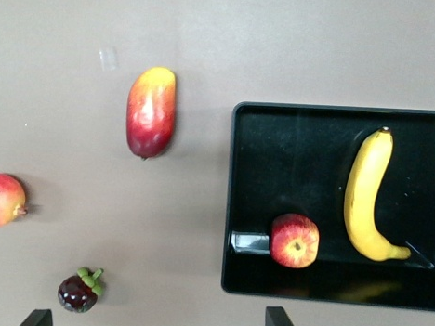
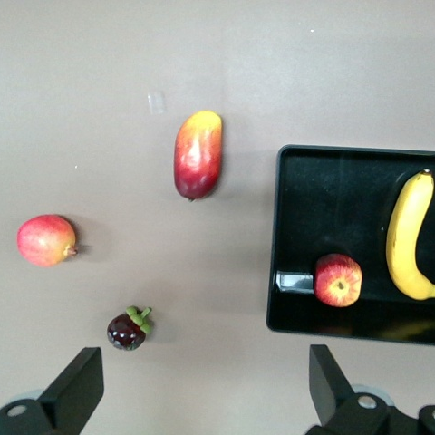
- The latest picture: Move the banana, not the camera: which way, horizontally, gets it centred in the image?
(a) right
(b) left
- (b)
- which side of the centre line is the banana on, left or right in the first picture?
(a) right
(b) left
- (a)
